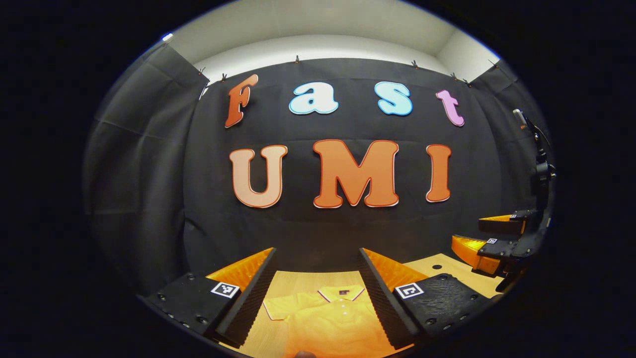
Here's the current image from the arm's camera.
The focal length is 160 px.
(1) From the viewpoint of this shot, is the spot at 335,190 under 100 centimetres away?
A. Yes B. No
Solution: A
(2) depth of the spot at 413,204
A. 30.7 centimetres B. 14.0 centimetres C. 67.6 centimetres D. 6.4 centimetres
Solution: C
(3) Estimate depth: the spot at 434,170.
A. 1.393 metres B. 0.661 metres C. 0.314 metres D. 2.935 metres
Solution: B
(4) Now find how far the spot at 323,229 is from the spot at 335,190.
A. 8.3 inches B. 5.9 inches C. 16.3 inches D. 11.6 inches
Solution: A
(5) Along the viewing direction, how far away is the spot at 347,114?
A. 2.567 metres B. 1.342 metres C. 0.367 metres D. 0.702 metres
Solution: D
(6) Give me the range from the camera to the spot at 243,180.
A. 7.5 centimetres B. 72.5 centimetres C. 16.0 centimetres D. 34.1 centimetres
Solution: B
